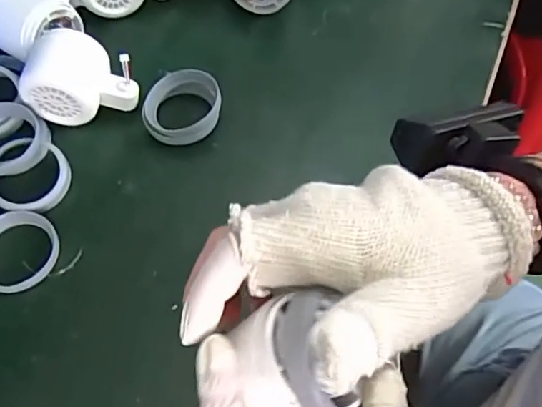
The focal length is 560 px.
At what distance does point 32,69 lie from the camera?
400 millimetres

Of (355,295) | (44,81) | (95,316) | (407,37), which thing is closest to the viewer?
(355,295)

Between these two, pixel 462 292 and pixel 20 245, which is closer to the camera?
pixel 462 292

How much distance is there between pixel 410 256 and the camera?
0.22 m

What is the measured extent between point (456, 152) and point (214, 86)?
0.713 feet

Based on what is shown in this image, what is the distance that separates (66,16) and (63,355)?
0.27 meters

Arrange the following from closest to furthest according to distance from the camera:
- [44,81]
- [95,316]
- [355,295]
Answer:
[355,295]
[95,316]
[44,81]

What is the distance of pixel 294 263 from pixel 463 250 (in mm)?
69

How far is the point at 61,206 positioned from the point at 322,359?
287mm

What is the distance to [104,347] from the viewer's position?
0.35 meters

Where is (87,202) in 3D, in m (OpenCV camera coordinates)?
(-0.137, -0.001, 0.411)

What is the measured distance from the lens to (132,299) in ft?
1.21

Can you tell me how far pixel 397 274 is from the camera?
22.3 cm

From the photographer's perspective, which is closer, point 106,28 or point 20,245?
point 20,245

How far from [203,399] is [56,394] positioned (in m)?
0.15

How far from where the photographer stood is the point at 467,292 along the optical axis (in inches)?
8.95

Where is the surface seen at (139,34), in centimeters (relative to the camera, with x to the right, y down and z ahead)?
(-11.7, -15.1, 49.6)

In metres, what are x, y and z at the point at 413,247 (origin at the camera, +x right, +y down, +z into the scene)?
(0.057, 0.018, 0.225)

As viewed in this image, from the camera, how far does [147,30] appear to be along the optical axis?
498 mm

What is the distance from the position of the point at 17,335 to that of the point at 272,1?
335 millimetres

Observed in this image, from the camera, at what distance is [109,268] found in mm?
379

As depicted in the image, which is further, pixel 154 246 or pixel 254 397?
pixel 154 246

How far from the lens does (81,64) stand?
419 mm
